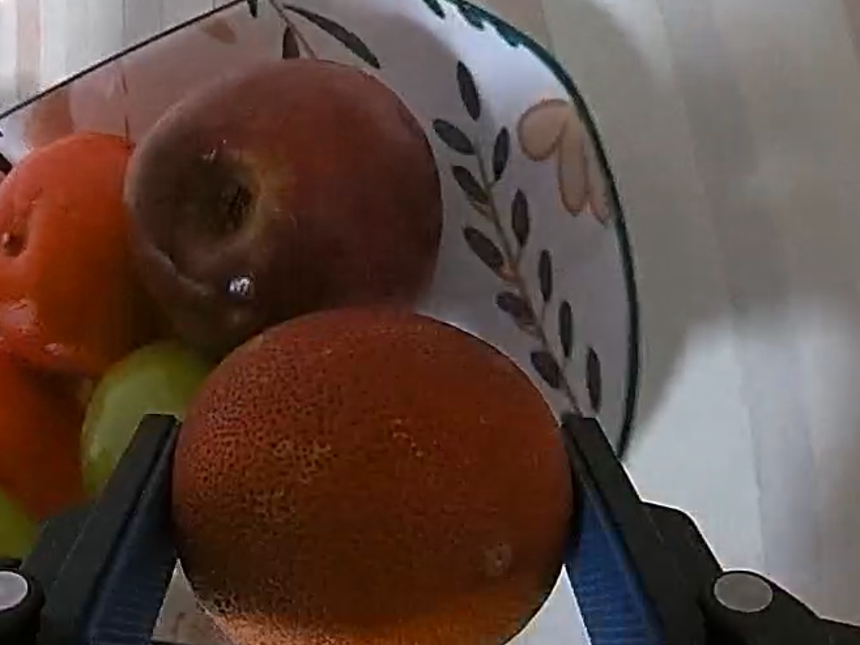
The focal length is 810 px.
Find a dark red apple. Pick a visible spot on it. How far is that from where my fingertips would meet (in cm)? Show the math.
Where the fingertips would meet: pixel (373, 450), depth ≈ 12.9 cm
Dark red apple: pixel (281, 192), depth ≈ 14.0 cm
Forward = object depth − fingertip depth = 14.0 − 12.9 = 1.1 cm
Right of the fingertips ≈ -1.6 cm
Down from the fingertips ≈ -4.3 cm
Total distance = √(forward² + right² + down²) = √(1.1² + (-1.6)² + (-4.3)²) = 4.7 cm
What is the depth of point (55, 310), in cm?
17.9
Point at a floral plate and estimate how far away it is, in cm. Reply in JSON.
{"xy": [536, 268], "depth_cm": 16.5}
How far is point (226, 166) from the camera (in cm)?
14.3
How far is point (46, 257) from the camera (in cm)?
17.8
